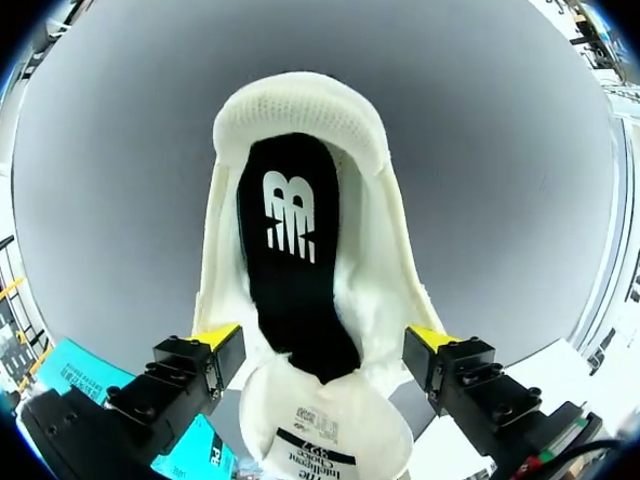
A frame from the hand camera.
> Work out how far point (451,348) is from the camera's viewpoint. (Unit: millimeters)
about 67 millimeters
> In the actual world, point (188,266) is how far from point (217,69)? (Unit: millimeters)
about 172 millimeters
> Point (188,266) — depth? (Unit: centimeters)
about 18.1 centimeters
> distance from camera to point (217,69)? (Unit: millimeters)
about 133 millimeters
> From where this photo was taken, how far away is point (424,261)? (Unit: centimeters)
about 18.6 centimeters
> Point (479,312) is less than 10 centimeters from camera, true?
no
